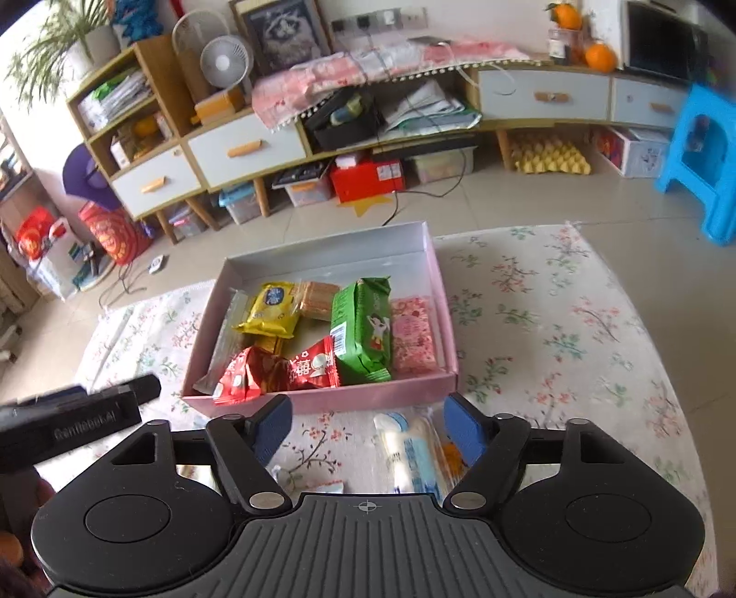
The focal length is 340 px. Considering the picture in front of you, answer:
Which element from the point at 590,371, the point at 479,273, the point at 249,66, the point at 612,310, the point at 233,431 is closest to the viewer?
the point at 233,431

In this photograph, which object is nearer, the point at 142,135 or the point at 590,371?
the point at 590,371

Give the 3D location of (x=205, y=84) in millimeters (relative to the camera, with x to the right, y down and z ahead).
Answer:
(-527, -754, 830)

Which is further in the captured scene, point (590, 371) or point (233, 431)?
point (590, 371)

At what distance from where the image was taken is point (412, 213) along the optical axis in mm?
969

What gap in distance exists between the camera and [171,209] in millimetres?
1118

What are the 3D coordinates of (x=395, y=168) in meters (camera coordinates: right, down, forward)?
(0.082, -0.460, 0.991)

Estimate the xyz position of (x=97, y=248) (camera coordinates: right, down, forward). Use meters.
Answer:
(-1.330, -0.340, 1.270)

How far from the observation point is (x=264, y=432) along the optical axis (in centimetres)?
10.3

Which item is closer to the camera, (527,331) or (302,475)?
(302,475)

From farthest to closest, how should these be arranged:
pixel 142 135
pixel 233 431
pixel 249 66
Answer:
pixel 142 135
pixel 249 66
pixel 233 431

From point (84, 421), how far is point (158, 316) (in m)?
0.366

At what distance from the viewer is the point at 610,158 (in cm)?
94.3

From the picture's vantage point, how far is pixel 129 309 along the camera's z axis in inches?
18.20

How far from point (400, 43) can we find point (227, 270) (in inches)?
35.06

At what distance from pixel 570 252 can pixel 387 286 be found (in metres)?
0.222

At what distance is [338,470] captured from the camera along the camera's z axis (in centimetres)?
25.7

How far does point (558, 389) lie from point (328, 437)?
7.87 inches

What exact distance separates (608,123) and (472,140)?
0.502m

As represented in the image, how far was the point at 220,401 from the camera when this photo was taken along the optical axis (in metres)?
0.267

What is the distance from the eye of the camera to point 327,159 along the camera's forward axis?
102.5cm

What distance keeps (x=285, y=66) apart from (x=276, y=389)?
1.126m

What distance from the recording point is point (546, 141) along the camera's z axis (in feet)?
3.390
